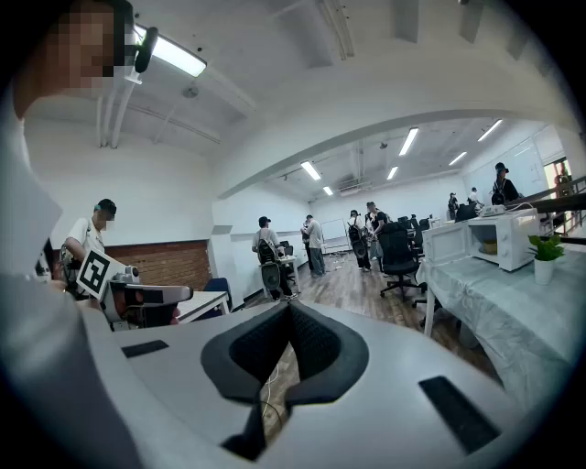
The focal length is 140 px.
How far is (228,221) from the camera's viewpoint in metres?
2.486

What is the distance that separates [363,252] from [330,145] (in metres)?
2.683

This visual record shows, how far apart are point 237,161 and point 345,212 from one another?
5398 mm

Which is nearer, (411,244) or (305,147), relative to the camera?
(305,147)

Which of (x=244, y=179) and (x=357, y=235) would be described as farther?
(x=357, y=235)

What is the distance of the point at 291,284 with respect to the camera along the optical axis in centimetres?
340.2

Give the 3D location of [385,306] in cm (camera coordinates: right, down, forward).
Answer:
(130.2, 103.7, 153.9)

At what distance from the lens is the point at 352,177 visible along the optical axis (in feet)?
18.604

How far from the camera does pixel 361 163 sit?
454.1 centimetres

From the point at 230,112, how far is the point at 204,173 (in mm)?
1178

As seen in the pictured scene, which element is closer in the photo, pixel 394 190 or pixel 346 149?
pixel 346 149

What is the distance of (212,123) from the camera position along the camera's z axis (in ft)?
6.152

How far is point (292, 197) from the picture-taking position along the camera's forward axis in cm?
562.8

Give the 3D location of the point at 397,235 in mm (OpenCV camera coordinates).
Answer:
(1772, 90, 1961)

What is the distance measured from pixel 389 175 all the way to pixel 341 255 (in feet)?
13.046

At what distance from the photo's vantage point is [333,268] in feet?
13.835

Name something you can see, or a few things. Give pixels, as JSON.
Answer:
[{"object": "small potted plant", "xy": [547, 250]}, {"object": "container", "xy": [492, 246]}, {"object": "white microwave", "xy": [504, 221]}]

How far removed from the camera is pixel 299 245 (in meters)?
5.524
